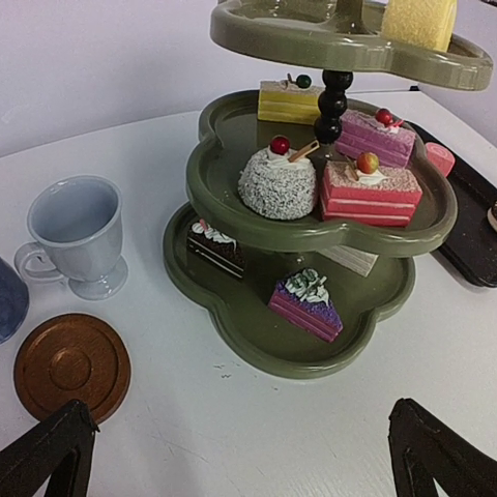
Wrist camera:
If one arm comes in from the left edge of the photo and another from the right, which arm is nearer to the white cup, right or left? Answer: Left.
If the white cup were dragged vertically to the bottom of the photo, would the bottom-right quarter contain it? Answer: No.
